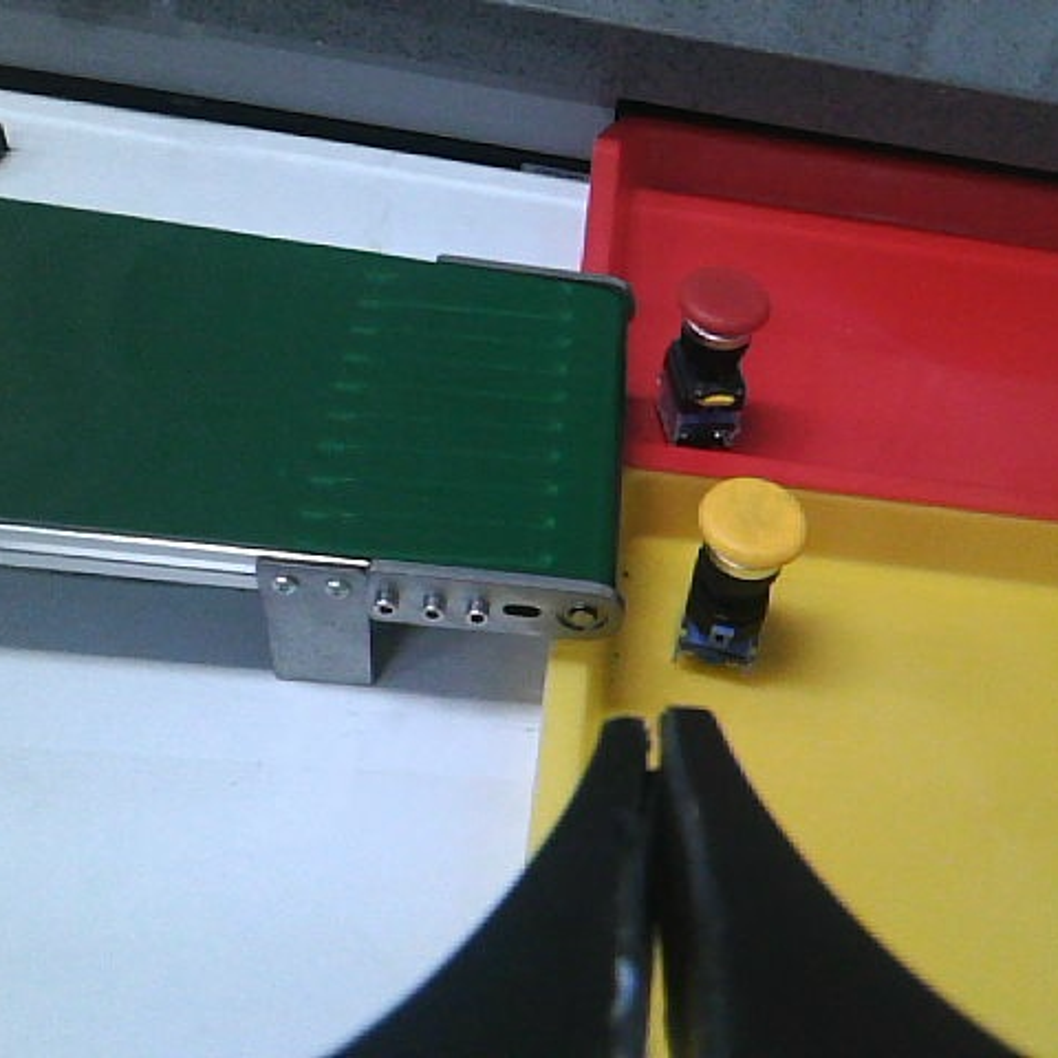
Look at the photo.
Prompt: Check whether the red button near x=719, y=298 measures more than 7.5cm from side to side.
Response: no

Prompt: In this picture, how far from the camera is the red button near x=719, y=298?
Response: 43.5cm

Prompt: Width of the yellow button near x=748, y=516 please.
Response: 3.6cm

Prompt: Depth of the yellow button near x=748, y=516 from the viewer?
Response: 36.4cm

Prompt: If I'm looking through this camera, how far away is the red tray?
Response: 56.6cm

